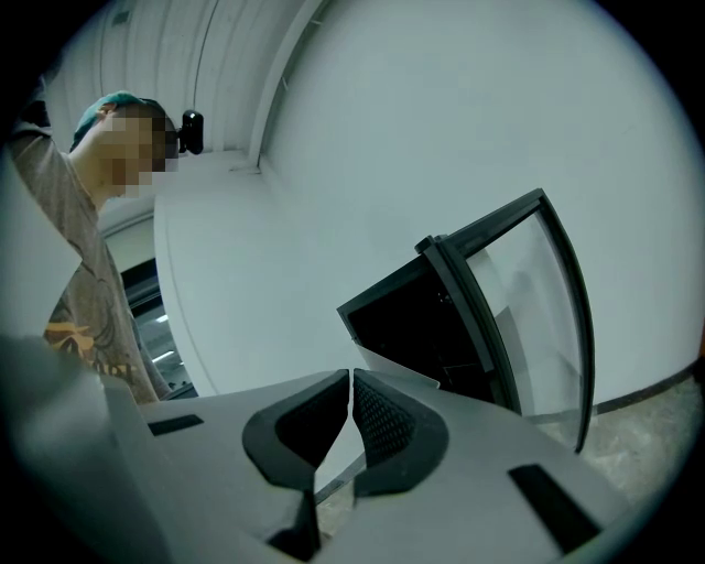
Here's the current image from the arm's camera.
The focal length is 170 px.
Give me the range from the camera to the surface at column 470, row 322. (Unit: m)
0.213
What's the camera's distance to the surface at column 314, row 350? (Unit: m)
1.009
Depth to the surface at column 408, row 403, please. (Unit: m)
0.062
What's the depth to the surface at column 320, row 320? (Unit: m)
1.107
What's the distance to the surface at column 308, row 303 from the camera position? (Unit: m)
1.115
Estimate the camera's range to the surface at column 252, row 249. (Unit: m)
1.058
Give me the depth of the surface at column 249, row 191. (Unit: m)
1.216
